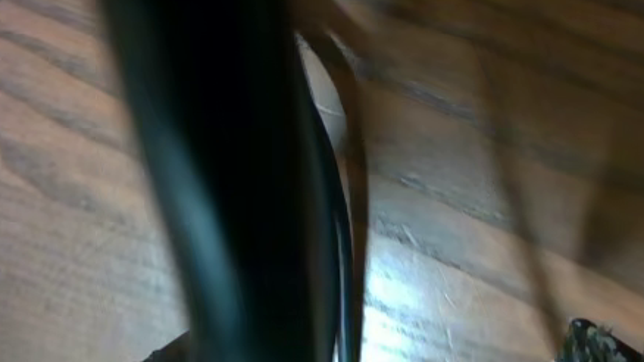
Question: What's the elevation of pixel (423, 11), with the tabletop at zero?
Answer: 0.0 inches

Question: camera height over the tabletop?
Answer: 4.1 inches

